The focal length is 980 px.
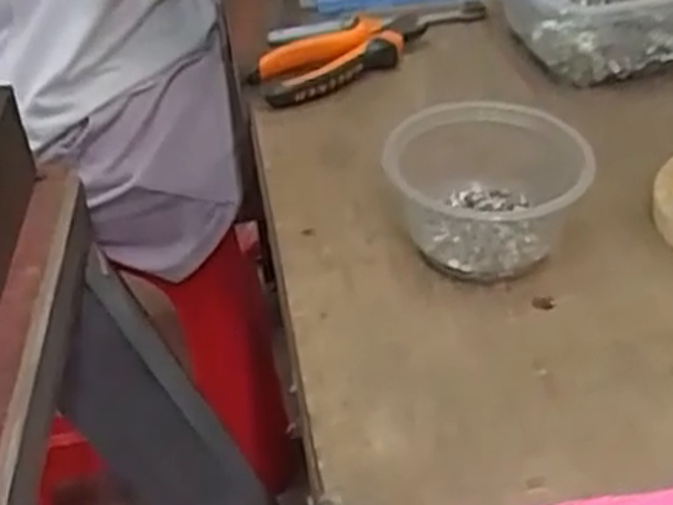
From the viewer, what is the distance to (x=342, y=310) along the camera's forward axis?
545 mm

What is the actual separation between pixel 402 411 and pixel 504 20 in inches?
16.17

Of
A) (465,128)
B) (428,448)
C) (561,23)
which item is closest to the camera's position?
(428,448)

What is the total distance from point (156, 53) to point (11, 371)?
464mm

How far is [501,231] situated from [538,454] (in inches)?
5.69

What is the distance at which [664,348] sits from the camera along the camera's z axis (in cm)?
51.1

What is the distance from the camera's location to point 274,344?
4.889 feet

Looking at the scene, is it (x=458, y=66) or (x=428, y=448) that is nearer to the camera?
(x=428, y=448)

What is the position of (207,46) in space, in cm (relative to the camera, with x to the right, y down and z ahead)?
(-13.3, -21.3, 100.3)

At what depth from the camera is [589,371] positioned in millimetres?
502

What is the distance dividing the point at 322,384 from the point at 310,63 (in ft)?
1.033

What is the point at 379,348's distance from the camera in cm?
52.0

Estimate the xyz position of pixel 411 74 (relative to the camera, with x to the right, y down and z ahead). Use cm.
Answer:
(5.7, -13.4, 72.5)

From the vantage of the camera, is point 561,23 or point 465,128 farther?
point 561,23

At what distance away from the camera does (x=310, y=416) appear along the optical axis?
48.6 cm

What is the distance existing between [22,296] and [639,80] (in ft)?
1.493

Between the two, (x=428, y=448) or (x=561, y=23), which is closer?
(x=428, y=448)

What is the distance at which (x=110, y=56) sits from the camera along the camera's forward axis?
3.004 ft

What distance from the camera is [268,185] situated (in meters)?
0.626

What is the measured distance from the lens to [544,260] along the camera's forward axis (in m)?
0.550

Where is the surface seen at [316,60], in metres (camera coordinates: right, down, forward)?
(-0.015, -0.145, 0.730)

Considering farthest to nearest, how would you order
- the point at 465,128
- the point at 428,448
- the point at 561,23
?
1. the point at 561,23
2. the point at 465,128
3. the point at 428,448

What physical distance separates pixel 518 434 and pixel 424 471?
2.03 inches
